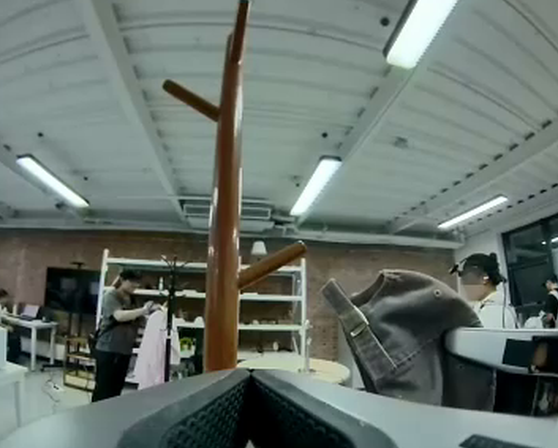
I want the depth gap: how far behind the stand at (225, 217) is the spot at pixel (154, 193) (cm)?
Answer: 294 cm
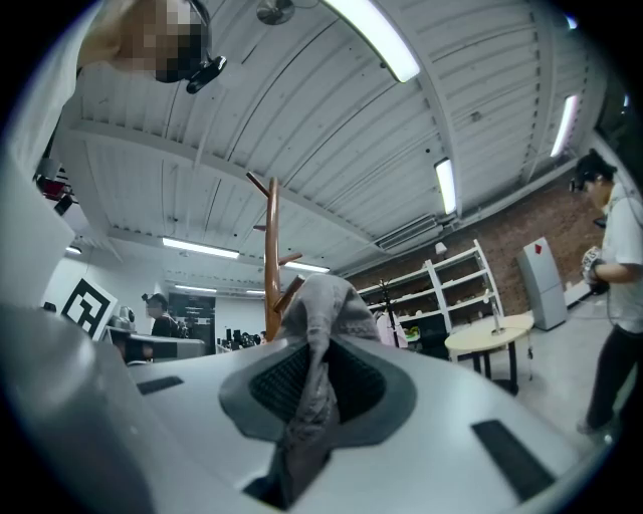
I want the depth gap: how far behind the stand at (270, 270) is the spot at pixel (404, 158) (cm)?
Answer: 122 cm
